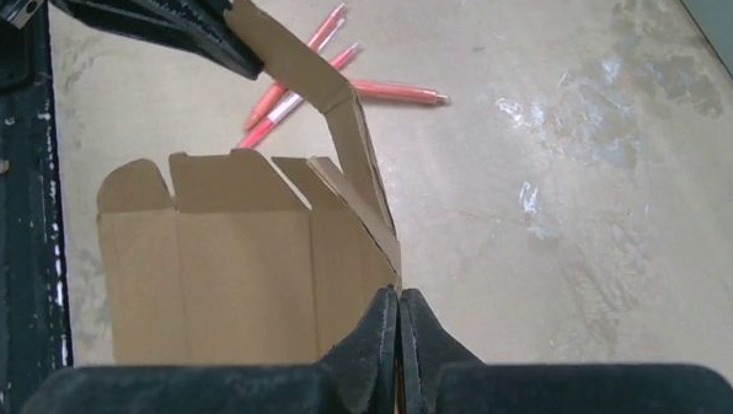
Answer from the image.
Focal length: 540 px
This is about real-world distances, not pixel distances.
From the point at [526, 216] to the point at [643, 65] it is 16.3 centimetres.
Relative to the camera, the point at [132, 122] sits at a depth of 47.6 centimetres.
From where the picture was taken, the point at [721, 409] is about 3.1 centimetres away.
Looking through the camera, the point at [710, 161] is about 37.6 centimetres away.
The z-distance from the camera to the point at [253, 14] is 21.5 centimetres.
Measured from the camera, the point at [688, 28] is 41.6 centimetres away.
